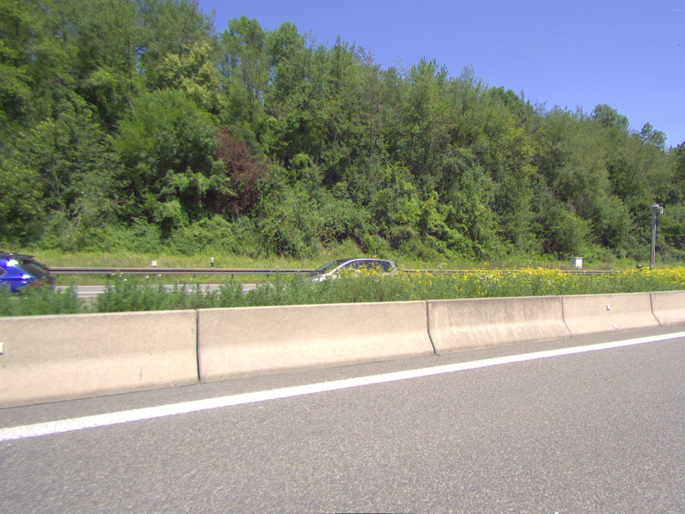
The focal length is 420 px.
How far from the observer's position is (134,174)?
31.0m

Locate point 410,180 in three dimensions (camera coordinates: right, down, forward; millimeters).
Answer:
(8189, -8870, 50182)

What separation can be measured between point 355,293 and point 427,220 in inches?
1471

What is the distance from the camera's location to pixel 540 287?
346 inches

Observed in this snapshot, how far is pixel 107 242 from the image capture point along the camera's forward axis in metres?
28.3

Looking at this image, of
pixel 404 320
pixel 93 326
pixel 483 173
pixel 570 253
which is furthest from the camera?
pixel 483 173

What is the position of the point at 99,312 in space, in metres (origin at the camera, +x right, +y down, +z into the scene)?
(-3.18, 0.71, 5.77)

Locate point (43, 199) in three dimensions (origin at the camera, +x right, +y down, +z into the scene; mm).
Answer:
(-19281, -3566, 28614)

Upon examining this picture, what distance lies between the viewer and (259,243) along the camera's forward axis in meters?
32.9

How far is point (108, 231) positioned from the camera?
2924 centimetres

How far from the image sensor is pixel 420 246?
39.2 metres

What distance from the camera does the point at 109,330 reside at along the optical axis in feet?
15.8

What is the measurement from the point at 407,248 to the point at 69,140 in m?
27.6

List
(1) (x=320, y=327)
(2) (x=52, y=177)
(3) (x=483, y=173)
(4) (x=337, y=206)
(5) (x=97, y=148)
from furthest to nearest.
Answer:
(3) (x=483, y=173) > (4) (x=337, y=206) > (5) (x=97, y=148) > (2) (x=52, y=177) > (1) (x=320, y=327)

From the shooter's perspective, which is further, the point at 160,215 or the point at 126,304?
the point at 160,215

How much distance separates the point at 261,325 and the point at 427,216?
3997 centimetres

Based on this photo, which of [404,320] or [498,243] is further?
[498,243]

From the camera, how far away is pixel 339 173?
4936cm

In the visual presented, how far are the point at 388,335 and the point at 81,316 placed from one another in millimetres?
3935

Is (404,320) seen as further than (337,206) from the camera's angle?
No

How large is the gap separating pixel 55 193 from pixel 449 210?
3367 centimetres

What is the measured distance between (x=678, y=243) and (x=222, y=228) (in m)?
72.2

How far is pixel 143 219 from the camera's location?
101 ft
